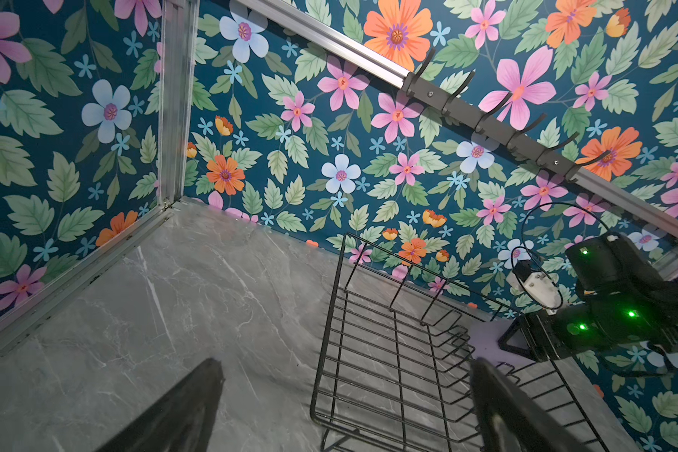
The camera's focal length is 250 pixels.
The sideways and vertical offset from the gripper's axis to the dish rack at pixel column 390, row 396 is 7.4 centimeters right and 32.3 centimeters down.
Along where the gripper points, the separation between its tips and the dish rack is 19.0 centimeters.
